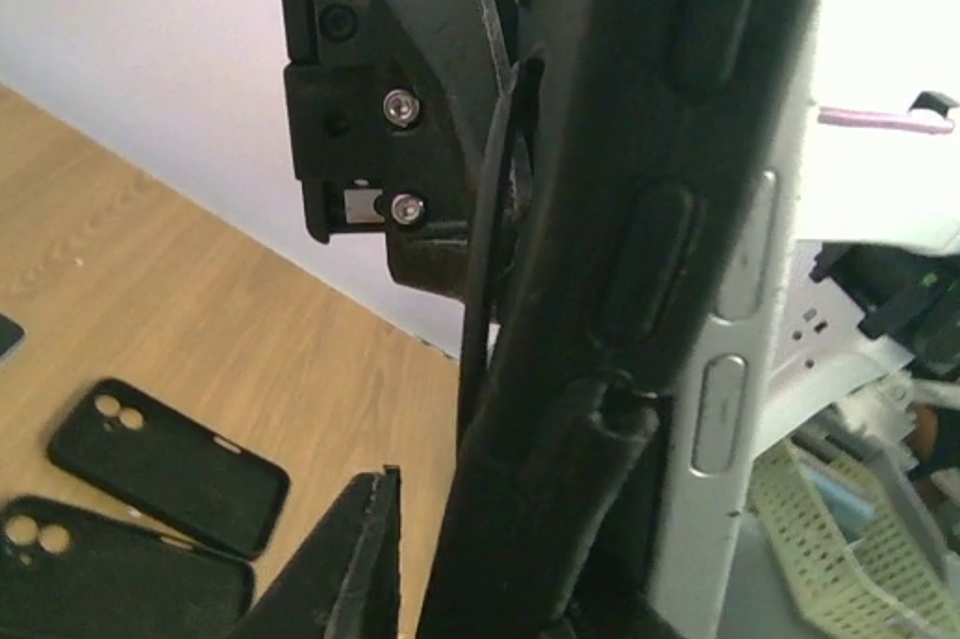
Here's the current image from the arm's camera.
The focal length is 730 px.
**From the image, estimate how long the black phone case at (191,478) really is. [m]**
Around 0.149 meters long.

**Camera distance of the black phone case at (191,478) in m?**
The depth is 0.475 meters.

